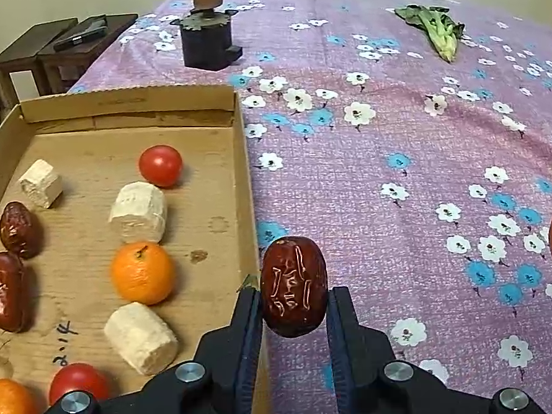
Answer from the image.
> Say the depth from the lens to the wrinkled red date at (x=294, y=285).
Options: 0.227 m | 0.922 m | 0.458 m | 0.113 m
0.113 m
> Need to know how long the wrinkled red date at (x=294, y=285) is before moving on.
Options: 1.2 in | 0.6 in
1.2 in
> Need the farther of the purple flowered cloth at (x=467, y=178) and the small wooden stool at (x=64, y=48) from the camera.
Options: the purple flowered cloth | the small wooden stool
the small wooden stool
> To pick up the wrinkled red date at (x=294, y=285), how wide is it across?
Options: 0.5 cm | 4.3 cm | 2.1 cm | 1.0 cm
2.1 cm
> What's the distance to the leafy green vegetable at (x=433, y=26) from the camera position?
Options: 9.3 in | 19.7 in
19.7 in
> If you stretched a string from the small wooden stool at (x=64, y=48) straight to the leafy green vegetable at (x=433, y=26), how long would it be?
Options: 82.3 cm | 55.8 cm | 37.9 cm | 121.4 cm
121.4 cm
